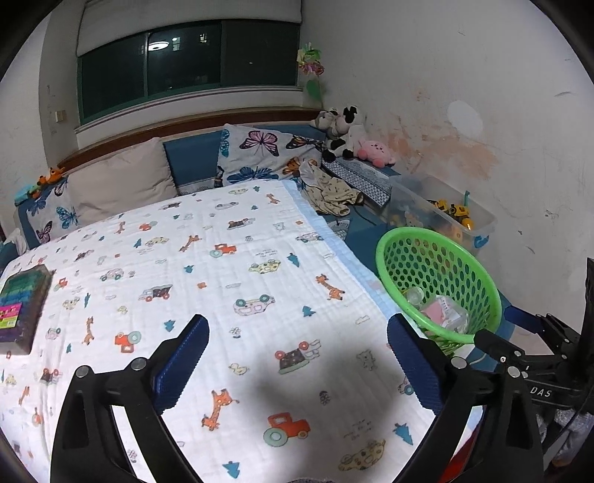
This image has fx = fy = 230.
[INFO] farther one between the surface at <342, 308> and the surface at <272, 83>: surface at <272, 83>
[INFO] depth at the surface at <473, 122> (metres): 0.624
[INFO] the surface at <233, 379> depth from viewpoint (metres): 0.210
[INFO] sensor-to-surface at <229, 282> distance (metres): 0.319
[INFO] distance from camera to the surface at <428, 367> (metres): 0.065
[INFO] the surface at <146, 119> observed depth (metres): 1.300
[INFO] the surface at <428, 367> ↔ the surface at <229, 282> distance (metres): 0.292
